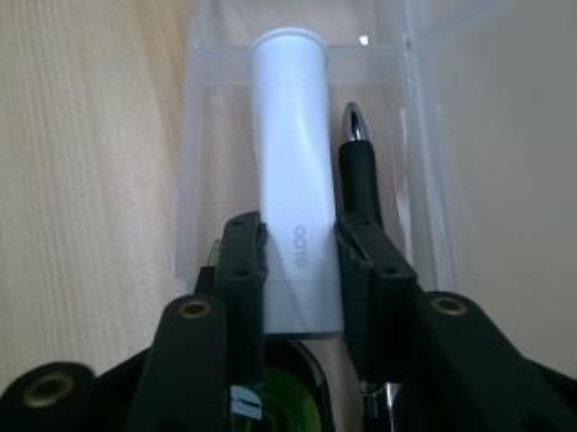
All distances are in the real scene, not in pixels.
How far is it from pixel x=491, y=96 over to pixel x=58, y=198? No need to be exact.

Approx. 159 mm

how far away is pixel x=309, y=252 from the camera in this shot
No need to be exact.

Approx. 89 mm

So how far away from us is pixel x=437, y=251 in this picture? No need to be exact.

Approx. 131 mm

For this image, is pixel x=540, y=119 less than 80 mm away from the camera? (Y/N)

N

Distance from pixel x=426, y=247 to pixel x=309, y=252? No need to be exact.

Approx. 59 mm

